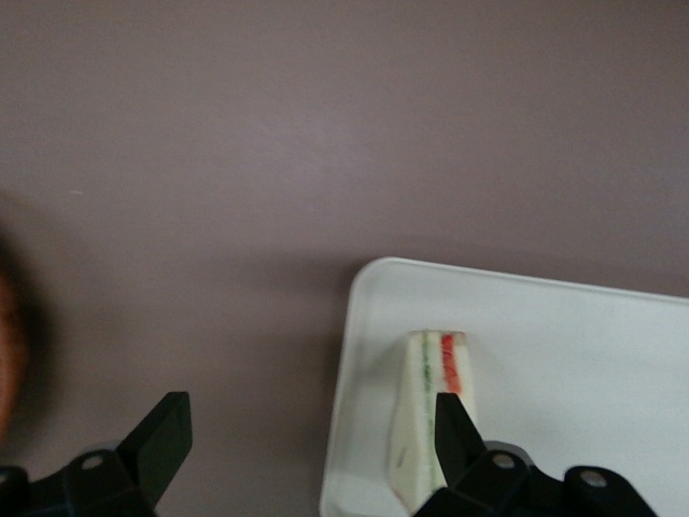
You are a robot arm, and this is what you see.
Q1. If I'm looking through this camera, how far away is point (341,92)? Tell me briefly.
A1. 13.3 in from the camera.

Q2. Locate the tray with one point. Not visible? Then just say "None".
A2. (581,355)

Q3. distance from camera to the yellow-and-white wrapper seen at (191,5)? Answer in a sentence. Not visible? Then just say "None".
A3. None

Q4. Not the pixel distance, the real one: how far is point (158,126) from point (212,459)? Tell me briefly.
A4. roughly 11.7 in

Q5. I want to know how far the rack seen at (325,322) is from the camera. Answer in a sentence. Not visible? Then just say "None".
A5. None

